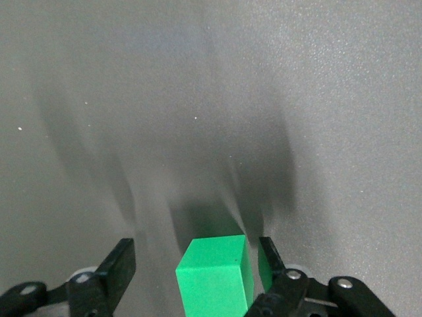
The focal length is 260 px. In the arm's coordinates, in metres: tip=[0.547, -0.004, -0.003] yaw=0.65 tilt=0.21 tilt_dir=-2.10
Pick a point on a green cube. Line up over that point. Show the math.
Green cube: at (214, 278)
Where the gripper would land: (197, 258)
Offset right in the image: about 0.019 m
Offset up in the image: about 0.013 m, ignoring height (the point only appears below the landing spot because of the viewpoint)
Image right, in the arm's axes = (cos(yaw), sin(yaw)) = (cos(0.65), sin(0.65)) = (0.796, 0.605)
Image up, in the arm's axes = (-sin(yaw), cos(yaw)) = (-0.605, 0.796)
Move = offset right * image right + offset up * image up = 0.019 * (0.796, 0.605) + 0.013 * (-0.605, 0.796) = (0.007, 0.022) m
Target = tip + move = (0.547, -0.004) + (0.007, 0.022) = (0.554, 0.018) m
Length of the move = sqrt(0.007^2 + 0.022^2) = 0.023 m
Lined up to begin with (within 0.02 m)? 0.023 >= 0.02, so no
